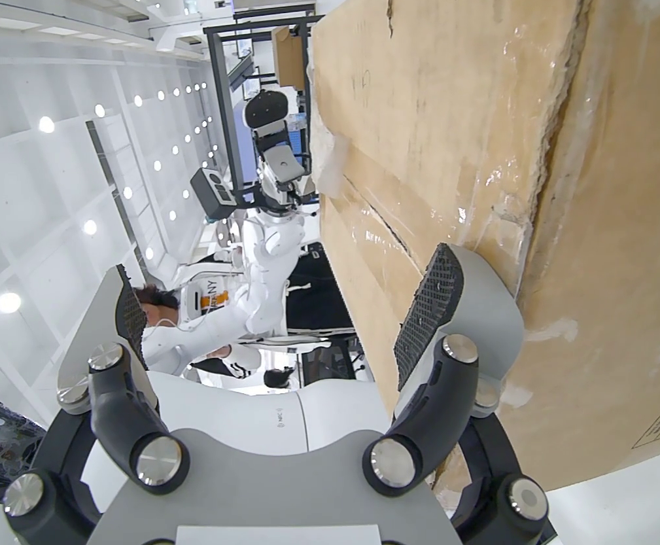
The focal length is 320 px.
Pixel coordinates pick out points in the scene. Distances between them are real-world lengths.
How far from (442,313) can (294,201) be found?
368 millimetres

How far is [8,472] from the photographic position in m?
0.438

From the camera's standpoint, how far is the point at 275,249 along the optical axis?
54.0 centimetres

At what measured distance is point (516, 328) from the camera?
80 mm

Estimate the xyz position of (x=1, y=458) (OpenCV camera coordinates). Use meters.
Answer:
(-0.528, 0.308, 0.435)

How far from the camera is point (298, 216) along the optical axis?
500 mm

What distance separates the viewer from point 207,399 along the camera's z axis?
56.3 cm

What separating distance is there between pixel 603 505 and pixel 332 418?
36.3cm

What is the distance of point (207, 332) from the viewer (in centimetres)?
72.2

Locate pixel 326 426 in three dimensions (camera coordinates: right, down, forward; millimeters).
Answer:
(-11, 248, 518)

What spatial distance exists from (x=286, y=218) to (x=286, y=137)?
12.8cm

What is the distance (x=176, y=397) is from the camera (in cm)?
54.6

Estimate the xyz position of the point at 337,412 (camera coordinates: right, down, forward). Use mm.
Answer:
(7, 232, 536)

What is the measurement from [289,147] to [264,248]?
20.3 centimetres

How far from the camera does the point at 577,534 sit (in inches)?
10.43

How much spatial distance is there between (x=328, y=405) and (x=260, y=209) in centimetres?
35.0

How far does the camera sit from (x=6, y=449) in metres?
0.446
